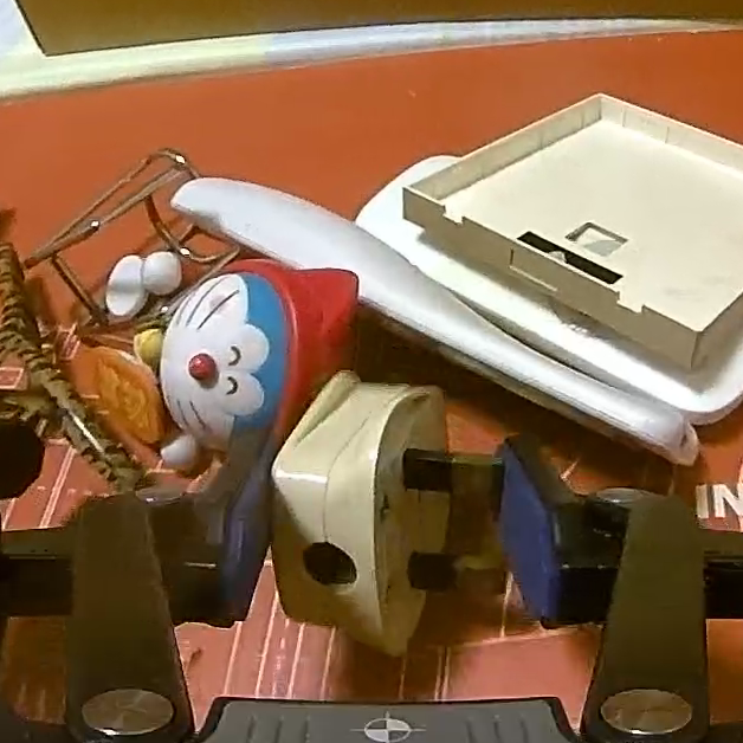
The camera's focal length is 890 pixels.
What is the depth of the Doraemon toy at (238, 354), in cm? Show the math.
Real span: about 4.3 cm
Edge pixels: (156, 372), (349, 330)
Apparent span = sqrt((349 - 156)^2 + (372 - 330)^2) = 198 px
Distance from the camera = focal length * real span / apparent span = 890 * 4.3 / 198 = 19.3 cm
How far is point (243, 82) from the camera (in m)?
0.33
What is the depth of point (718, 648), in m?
0.14
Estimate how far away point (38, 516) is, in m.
0.21
